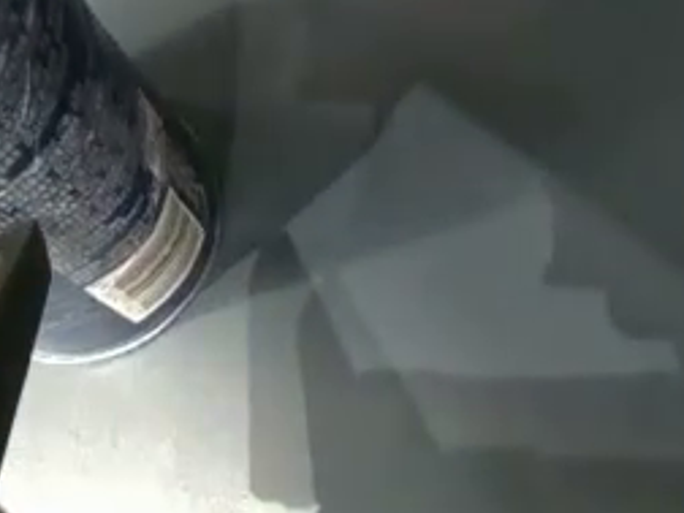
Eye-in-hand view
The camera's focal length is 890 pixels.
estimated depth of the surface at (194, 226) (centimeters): 20.6
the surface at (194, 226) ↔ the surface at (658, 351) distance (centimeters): 11.5
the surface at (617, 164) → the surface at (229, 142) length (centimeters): 9.9
